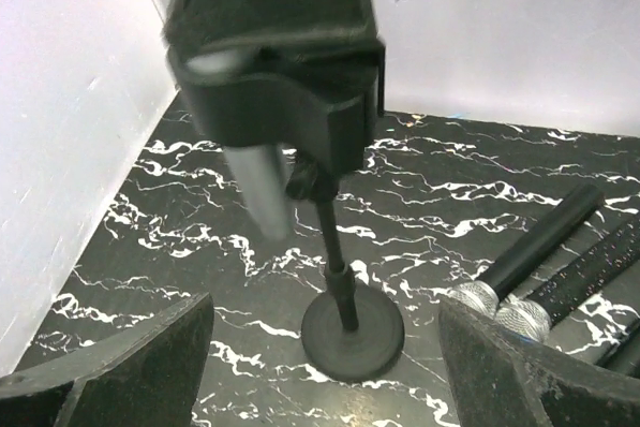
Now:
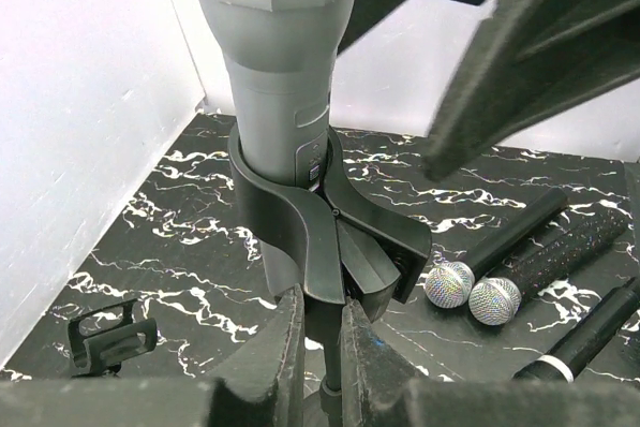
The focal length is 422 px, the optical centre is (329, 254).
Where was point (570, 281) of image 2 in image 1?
[604, 295]
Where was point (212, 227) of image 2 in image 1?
[204, 236]
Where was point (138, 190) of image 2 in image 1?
[119, 191]
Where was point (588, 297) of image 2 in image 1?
[623, 314]
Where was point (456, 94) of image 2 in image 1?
moved
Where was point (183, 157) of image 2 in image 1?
[166, 148]
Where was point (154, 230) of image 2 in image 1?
[140, 240]
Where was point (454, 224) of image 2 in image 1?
[473, 227]
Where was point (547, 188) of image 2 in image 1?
[578, 179]
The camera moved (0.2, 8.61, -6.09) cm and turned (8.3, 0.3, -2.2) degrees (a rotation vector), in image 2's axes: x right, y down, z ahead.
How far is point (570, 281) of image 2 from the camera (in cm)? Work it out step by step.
Same point in image 1: (604, 295)
Lens distortion: small
Without the rotation = (604, 295) rotated by (-8.3, -0.3, 2.2) degrees = (605, 369)
Shift in y = 369 - 281 = 88 px
Pixels from centre = 369 - 254 = 115 px
Depth = (focal length * move down - pixels from centre * move ahead) / shift = (422 * 8.61 - 115 * (-6.09)) / 88 = (3633.42 - (-700.35)) / 88 = 4333.77 / 88 = 49.2 cm
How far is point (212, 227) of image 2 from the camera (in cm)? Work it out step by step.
Same point in image 1: (204, 236)
Lens distortion: small
Without the rotation = (204, 236) rotated by (-8.3, -0.3, 2.2) degrees = (201, 292)
Shift in y = 292 - 227 = 65 px
Pixels from centre = 292 - 254 = 38 px
Depth = (focal length * move down - pixels from centre * move ahead) / shift = (422 * 8.61 - 38 * (-6.09)) / 65 = (3633.42 - (-231.42)) / 65 = 3864.84 / 65 = 59.5 cm
